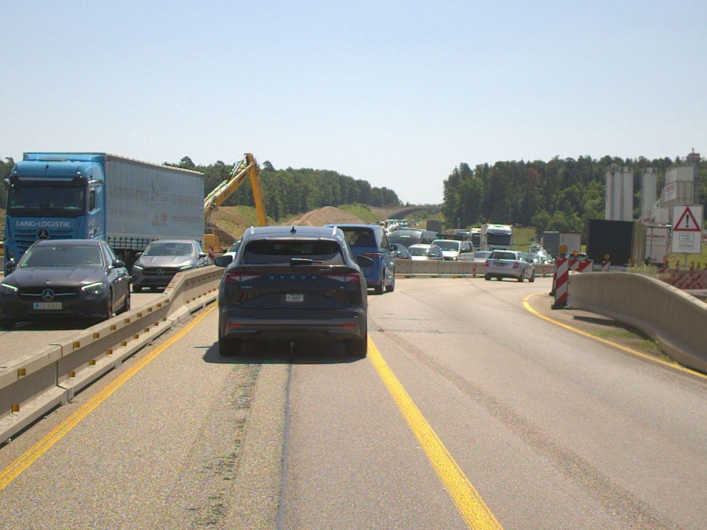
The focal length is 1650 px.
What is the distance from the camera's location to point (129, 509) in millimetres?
9133

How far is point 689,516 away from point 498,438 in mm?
3353

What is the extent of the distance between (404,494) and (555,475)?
1.45m

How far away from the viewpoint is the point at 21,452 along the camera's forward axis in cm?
1137

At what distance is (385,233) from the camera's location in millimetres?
43558

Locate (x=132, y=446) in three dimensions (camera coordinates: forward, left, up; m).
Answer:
(11.69, 1.57, -1.28)

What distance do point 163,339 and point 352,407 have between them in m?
8.13

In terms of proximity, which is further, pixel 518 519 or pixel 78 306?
pixel 78 306

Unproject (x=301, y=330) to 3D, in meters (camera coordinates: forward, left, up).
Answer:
(18.72, 0.59, -0.74)

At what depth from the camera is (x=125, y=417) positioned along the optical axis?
13.5m

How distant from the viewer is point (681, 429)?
527 inches

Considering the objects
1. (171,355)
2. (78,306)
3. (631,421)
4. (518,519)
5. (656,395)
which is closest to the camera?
(518,519)

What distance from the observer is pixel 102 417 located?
1352 cm

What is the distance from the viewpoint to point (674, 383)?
18.0m

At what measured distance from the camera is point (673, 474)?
1076 centimetres

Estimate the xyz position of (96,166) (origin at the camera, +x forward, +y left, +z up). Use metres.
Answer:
(47.75, 7.48, 2.84)

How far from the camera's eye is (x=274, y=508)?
29.9 feet

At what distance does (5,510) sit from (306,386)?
24.3ft

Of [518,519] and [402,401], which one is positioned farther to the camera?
[402,401]

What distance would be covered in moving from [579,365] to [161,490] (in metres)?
10.9

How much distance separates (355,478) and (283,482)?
0.52 m

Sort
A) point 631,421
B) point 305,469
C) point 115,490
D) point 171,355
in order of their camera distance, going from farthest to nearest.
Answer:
point 171,355, point 631,421, point 305,469, point 115,490

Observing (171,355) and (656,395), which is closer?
(656,395)
